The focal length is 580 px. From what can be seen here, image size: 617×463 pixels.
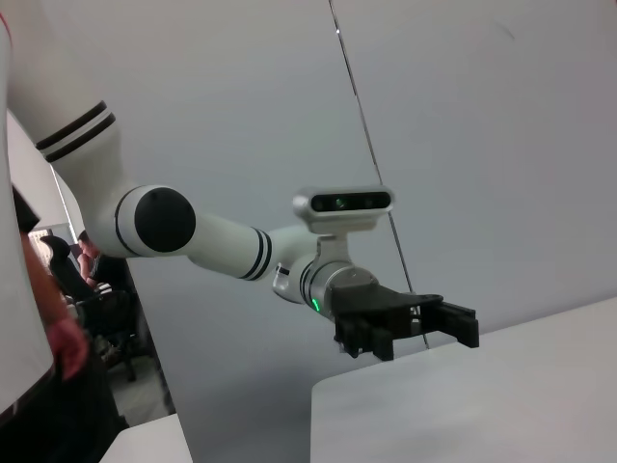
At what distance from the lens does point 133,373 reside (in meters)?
3.661

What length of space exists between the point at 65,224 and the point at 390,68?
4362mm

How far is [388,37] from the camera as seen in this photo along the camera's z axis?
33.25 inches

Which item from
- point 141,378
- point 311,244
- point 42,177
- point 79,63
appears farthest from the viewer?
point 42,177

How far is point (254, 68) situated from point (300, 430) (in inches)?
21.52

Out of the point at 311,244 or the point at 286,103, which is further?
the point at 286,103

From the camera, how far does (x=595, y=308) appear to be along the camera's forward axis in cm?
86.3

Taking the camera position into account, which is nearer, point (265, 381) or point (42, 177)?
point (265, 381)

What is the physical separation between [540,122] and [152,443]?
809 mm

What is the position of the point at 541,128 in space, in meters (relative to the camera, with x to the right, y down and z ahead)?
(0.330, -0.152, 0.860)

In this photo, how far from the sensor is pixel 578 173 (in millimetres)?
868

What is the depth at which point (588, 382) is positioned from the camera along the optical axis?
643 millimetres

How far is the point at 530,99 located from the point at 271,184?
1.303 ft

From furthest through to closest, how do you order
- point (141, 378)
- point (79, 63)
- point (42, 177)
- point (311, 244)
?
point (42, 177) → point (141, 378) → point (79, 63) → point (311, 244)

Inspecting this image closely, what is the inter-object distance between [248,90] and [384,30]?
0.213 metres

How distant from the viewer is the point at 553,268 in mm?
885

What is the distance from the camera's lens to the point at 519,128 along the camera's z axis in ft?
2.820

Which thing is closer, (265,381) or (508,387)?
(508,387)

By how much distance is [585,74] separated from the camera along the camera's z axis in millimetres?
852

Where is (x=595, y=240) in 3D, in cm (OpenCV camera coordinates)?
(41.8, 1.2, 88.0)

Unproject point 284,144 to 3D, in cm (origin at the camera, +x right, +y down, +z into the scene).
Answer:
(-4.4, -13.1, 85.9)

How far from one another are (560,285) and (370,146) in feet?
1.170

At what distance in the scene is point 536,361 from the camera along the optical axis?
73.8 centimetres
